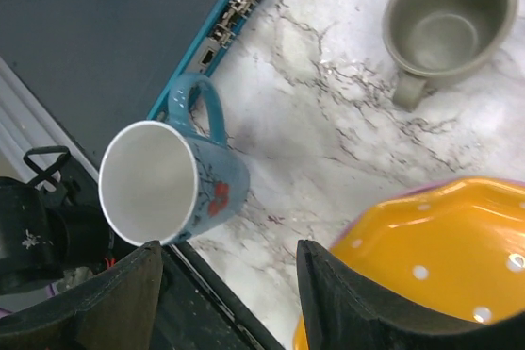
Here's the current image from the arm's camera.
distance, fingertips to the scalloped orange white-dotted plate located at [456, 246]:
14 centimeters.
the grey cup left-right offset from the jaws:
Right 14 centimeters.
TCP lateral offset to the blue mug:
Left 5 centimeters.
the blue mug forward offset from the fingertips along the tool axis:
12 centimeters.
